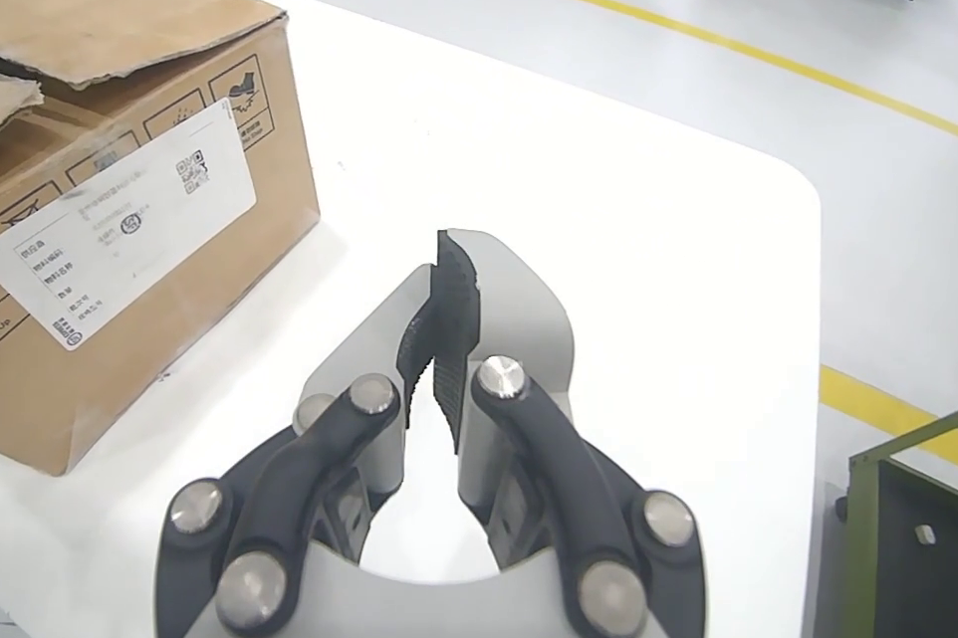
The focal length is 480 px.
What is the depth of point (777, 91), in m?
1.74
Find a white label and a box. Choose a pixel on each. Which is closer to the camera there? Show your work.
White label: pixel (115, 224), depth ≈ 22.2 cm
Box: pixel (22, 158), depth ≈ 18.0 cm
Compare the depths: 18.0 < 22.2
Answer: box
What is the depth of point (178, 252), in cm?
26.3
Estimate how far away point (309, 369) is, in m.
0.31
